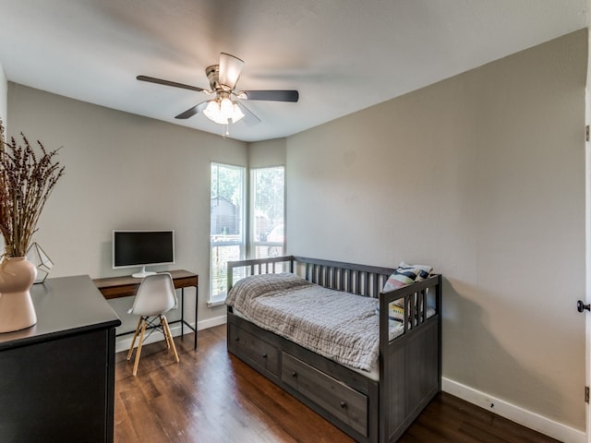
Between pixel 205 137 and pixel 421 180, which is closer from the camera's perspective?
pixel 421 180

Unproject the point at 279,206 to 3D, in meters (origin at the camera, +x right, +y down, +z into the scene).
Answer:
(-0.23, -0.22, 3.99)

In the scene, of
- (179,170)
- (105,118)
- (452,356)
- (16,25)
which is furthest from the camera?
(179,170)

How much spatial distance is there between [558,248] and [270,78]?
2408 millimetres

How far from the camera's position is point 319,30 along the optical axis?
68.0 inches

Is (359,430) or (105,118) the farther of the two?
(105,118)

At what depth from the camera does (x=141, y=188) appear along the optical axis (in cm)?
318

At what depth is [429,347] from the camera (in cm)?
221

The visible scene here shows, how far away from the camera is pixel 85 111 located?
9.24 feet

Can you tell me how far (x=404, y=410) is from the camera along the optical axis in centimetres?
187

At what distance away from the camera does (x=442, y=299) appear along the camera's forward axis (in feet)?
7.69

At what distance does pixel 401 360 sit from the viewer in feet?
6.09

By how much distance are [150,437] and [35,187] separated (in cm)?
168

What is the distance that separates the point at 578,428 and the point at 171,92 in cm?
391

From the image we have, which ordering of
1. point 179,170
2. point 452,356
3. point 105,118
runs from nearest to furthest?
point 452,356 < point 105,118 < point 179,170

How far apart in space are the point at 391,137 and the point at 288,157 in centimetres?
154

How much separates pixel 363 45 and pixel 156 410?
297cm

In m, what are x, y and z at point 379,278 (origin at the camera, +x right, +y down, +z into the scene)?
(0.85, 0.57, 2.82)

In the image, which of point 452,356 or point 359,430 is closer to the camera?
point 359,430

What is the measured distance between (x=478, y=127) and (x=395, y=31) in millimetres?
1028

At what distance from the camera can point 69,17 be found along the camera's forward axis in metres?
1.63

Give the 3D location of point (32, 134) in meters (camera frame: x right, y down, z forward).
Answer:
(-2.40, -0.80, 2.55)

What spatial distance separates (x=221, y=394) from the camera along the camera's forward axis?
226 cm
